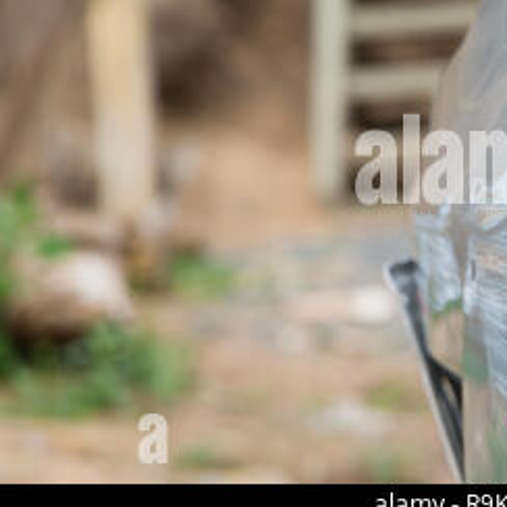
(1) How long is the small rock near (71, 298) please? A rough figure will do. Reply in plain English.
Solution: It measures roughly 1 ft.
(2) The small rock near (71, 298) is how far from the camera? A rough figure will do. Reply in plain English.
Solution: It's about 14 ft away.
